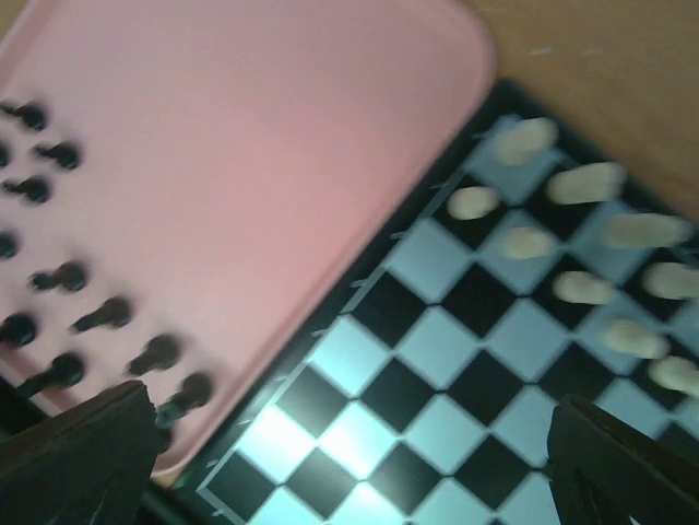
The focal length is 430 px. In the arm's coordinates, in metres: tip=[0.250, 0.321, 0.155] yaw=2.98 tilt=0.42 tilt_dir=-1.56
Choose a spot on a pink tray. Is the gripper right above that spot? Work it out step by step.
Pink tray: pixel (256, 133)
Going straight down, the gripper lands at: (375, 318)
Gap right in the image ≈ -0.066 m
Gap up in the image ≈ 0.099 m
Image right, in the arm's axes = (cos(yaw), sin(yaw)) = (cos(2.98), sin(2.98)) = (-0.987, 0.161)
Image up, in the arm's axes = (-sin(yaw), cos(yaw)) = (-0.161, -0.987)
Move = gap right · image right + gap up · image up = -0.066 · (-0.987, 0.161) + 0.099 · (-0.161, -0.987) = (0.049, -0.108) m
New position = tip + move = (0.250, 0.321) + (0.049, -0.108) = (0.299, 0.213) m
Distance to move = √(0.049² + (-0.108)²) = 0.119 m
Lined up (within 0.02 m)? 0.119 ≥ 0.02, so no
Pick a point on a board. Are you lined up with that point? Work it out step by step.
Board: pixel (404, 409)
Going straight down, the gripper lands at: (375, 318)
Gap right in the image ≈ 0.016 m
Gap up in the image ≈ -0.047 m
Image right, in the arm's axes = (cos(yaw), sin(yaw)) = (cos(2.98), sin(2.98)) = (-0.987, 0.161)
Image up, in the arm's axes = (-sin(yaw), cos(yaw)) = (-0.161, -0.987)
Move = gap right · image right + gap up · image up = 0.016 · (-0.987, 0.161) + (-0.047) · (-0.161, -0.987) = (-0.008, 0.049) m
New position = tip + move = (0.250, 0.321) + (-0.008, 0.049) = (0.242, 0.370) m
Distance to move = √((-0.008)² + 0.049²) = 0.050 m
Lined up (within 0.02 m)? 0.050 ≥ 0.02, so no
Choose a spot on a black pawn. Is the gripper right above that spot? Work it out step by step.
Black pawn: pixel (67, 371)
Going straight down, the gripper lands at: (375, 318)
Gap right in the image ≈ -0.176 m
Gap up in the image ≈ -0.035 m
Image right, in the arm's axes = (cos(yaw), sin(yaw)) = (cos(2.98), sin(2.98)) = (-0.987, 0.161)
Image up, in the arm's axes = (-sin(yaw), cos(yaw)) = (-0.161, -0.987)
Move = gap right · image right + gap up · image up = -0.176 · (-0.987, 0.161) + (-0.035) · (-0.161, -0.987) = (0.179, 0.006) m
New position = tip + move = (0.250, 0.321) + (0.179, 0.006) = (0.429, 0.327) m
Distance to move = √(0.179² + 0.006²) = 0.179 m
Lined up (within 0.02 m)? 0.179 ≥ 0.02, so no
